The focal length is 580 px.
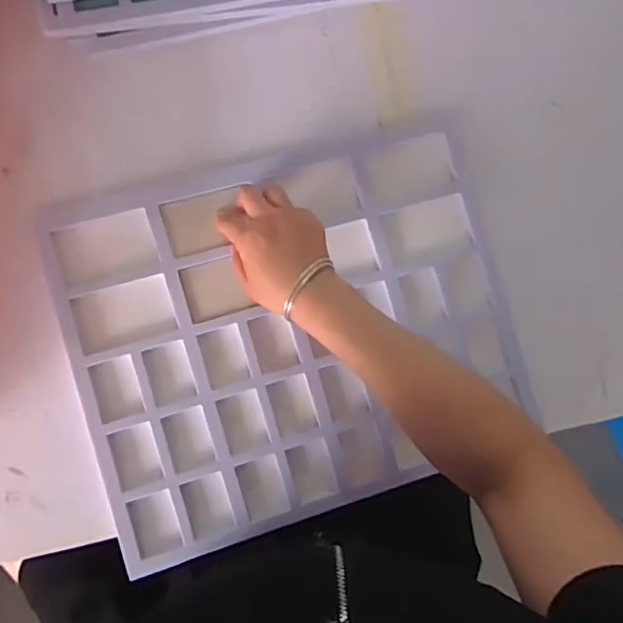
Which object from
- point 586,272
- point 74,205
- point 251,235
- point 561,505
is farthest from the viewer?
point 586,272

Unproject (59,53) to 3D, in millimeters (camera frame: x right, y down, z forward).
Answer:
(-237, -242, 533)

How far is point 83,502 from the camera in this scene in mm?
531

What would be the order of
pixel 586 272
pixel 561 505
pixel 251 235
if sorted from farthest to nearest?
pixel 586 272
pixel 251 235
pixel 561 505

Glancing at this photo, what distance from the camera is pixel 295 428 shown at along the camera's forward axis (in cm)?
57.6

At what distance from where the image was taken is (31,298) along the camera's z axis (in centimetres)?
52.8

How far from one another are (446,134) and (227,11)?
0.805 ft

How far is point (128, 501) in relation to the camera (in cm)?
53.5

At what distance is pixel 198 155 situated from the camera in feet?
1.880

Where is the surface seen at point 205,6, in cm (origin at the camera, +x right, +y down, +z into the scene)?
(-9.8, -28.0, 52.3)

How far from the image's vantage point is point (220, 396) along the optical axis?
0.553 meters

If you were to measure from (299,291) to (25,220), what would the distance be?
0.893ft

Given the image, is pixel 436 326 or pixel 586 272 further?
pixel 586 272

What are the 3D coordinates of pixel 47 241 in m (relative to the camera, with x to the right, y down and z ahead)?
(-0.247, -0.065, 0.533)

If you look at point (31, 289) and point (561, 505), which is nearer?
point (561, 505)

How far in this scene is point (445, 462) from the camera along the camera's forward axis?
438mm

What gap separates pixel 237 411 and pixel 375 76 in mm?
372

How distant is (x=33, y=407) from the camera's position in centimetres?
53.2

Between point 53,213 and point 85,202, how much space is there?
1.19 inches

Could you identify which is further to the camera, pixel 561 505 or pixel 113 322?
pixel 113 322

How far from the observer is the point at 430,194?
1.950 ft

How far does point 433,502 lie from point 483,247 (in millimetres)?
256

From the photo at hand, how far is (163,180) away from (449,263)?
0.296 meters
